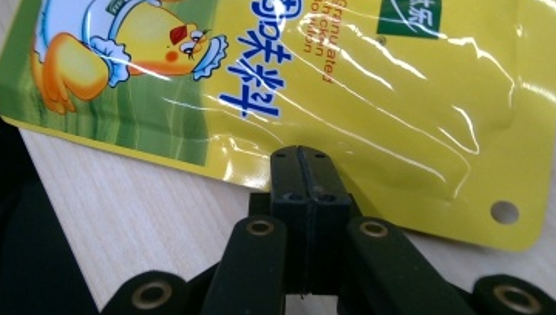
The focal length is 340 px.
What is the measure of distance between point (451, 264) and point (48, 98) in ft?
0.51

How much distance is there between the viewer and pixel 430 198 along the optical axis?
0.309ft

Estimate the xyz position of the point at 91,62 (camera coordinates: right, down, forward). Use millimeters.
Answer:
(-68, -35, 119)

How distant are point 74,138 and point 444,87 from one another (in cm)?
13.3

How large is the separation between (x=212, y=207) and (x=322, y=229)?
0.06 meters

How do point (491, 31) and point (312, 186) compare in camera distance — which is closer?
point (312, 186)

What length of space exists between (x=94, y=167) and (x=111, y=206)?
18 mm

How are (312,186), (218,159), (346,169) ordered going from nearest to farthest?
(312,186) → (346,169) → (218,159)

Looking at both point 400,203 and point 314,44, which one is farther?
point 314,44

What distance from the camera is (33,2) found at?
0.433 ft

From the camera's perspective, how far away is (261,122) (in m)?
0.11

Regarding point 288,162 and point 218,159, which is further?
point 218,159

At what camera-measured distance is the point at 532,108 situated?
0.11 metres

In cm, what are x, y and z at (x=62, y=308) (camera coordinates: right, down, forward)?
(-11.5, 8.0, 17.5)

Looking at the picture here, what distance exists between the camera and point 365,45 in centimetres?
11.2

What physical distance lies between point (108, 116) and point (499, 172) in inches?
5.30

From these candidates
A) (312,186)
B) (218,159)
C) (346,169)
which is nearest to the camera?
(312,186)

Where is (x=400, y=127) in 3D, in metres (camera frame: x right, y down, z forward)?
(0.040, -0.010, 0.110)

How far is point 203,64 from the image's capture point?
113 millimetres

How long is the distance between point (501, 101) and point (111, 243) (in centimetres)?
13.7

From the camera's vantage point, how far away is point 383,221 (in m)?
0.07

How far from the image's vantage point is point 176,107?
11.4cm

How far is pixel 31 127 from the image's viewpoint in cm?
13.0
